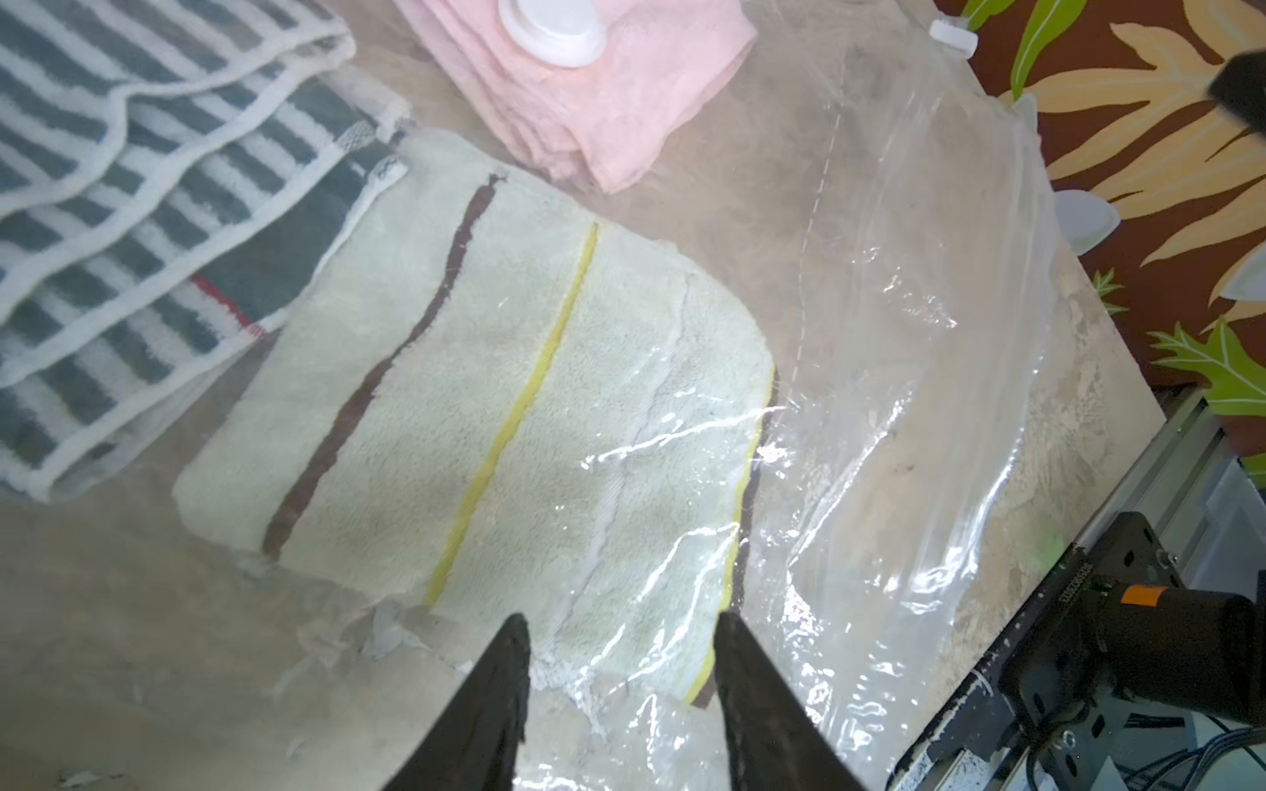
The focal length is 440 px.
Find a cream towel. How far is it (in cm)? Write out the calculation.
Position in the image: (534, 476)
Edges: (292, 321), (741, 501)
Size in pixels = sqrt((741 - 292)^2 + (501 - 321)^2) = 484 px
Real size ≈ 19.2 cm
Distance from the camera = focal length * real size / size in pixels = 440 * 19.2 / 484 = 17.5 cm
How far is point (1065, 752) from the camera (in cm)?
25.7
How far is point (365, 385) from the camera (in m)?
0.152
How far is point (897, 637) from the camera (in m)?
0.249
